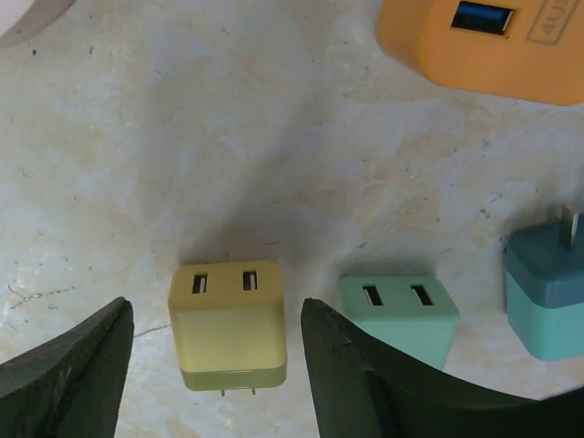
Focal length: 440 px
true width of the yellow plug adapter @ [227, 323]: 4 centimeters
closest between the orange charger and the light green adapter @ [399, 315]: the orange charger
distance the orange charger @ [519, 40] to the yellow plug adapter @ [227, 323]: 11 centimeters
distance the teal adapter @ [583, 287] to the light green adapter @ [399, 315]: 6 centimeters
